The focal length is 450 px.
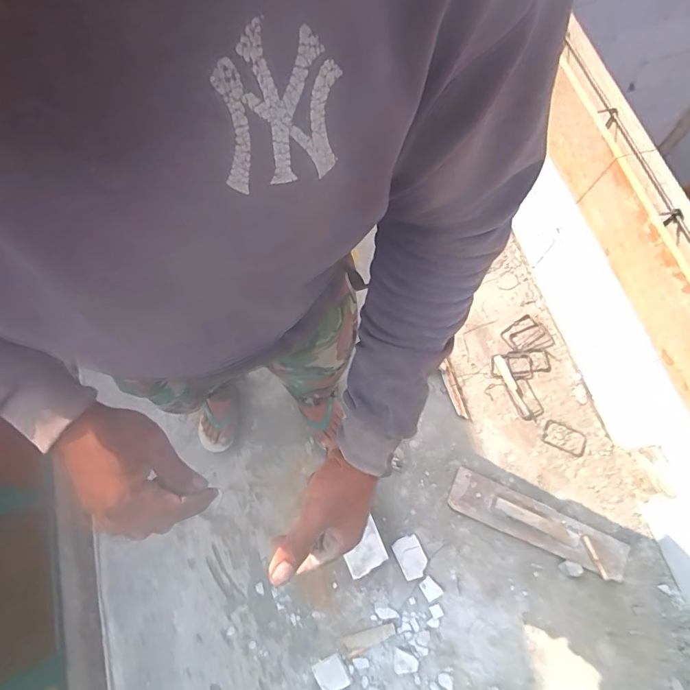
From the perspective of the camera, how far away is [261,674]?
1173 mm

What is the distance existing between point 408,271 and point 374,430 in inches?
5.88

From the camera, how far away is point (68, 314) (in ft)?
0.89

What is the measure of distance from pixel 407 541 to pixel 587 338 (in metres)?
0.79

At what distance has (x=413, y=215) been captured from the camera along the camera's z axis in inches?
15.07

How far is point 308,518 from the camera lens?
41.0 cm

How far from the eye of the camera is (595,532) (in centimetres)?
126.0

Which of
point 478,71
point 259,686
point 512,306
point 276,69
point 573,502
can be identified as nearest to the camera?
point 276,69

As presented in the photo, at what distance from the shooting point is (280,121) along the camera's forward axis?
190 mm

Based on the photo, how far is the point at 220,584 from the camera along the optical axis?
1.25 meters

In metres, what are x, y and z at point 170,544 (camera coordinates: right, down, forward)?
(-0.506, 0.578, 1.296)

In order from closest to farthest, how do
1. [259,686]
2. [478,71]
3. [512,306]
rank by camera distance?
[478,71]
[259,686]
[512,306]

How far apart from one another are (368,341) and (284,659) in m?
1.14

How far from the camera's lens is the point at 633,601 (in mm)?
1222

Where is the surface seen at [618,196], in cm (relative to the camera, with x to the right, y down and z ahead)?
(61.4, -33.3, 100.2)

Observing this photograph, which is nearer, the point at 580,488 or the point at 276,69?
the point at 276,69

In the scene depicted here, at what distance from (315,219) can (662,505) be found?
4.509 feet

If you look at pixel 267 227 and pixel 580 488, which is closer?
pixel 267 227

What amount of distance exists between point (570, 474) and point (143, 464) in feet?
4.19

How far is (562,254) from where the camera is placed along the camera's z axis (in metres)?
1.30

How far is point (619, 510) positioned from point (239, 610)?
111.5cm

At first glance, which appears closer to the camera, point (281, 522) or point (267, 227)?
point (267, 227)

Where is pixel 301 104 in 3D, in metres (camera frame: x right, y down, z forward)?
(-0.018, -0.100, 0.186)
